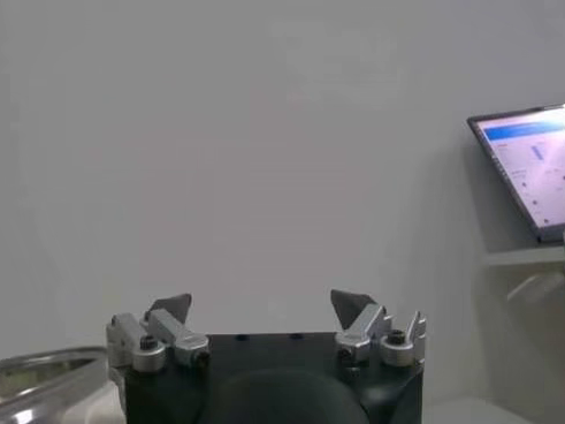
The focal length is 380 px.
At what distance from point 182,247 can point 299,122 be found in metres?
0.294

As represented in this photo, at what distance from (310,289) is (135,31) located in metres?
0.534

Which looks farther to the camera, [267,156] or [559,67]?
[559,67]

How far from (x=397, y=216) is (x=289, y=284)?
0.225 m

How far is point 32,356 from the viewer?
39.7 centimetres

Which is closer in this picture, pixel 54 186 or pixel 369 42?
pixel 54 186

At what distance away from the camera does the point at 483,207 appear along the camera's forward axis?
2.329ft

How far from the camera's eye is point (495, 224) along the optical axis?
2.327ft

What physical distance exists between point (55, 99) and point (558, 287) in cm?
82.6

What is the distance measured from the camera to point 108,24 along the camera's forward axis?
2.080 ft

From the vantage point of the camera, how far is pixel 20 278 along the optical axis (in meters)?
0.557

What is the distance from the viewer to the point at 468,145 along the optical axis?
0.724 metres

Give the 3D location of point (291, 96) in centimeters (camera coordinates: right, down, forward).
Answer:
(1.5, -20.3, 67.4)

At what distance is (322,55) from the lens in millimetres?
695

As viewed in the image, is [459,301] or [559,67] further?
[559,67]

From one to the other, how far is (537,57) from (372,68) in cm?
34.2

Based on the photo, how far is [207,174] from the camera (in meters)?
0.630

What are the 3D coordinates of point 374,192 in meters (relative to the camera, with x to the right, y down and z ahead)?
(0.159, -0.033, 0.678)

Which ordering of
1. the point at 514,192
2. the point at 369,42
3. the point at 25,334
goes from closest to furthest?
the point at 25,334
the point at 514,192
the point at 369,42

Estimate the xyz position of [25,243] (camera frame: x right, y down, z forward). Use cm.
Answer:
(-40.7, 5.0, 56.6)

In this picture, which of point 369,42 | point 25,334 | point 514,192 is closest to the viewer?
point 25,334

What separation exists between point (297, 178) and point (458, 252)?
314 mm

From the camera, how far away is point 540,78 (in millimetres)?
769
